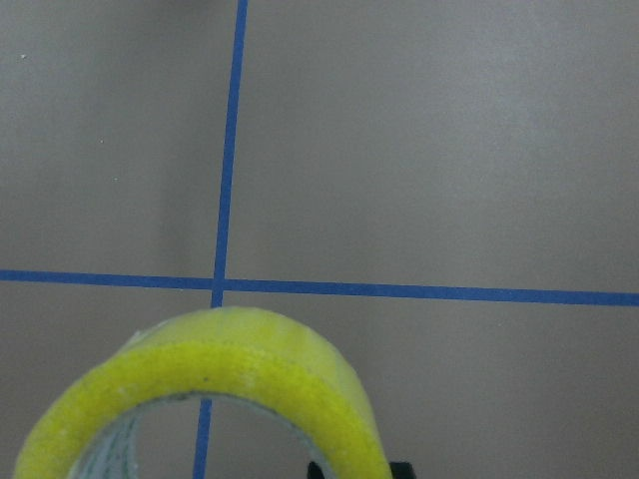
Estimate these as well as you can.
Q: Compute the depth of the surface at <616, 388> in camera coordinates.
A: 13.2 inches
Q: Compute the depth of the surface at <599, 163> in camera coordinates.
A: 14.6 inches
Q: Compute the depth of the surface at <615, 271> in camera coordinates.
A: 13.8 inches
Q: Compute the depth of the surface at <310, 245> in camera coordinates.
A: 15.5 inches
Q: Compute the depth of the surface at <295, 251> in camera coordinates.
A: 15.5 inches
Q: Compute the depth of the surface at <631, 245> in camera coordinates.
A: 13.9 inches
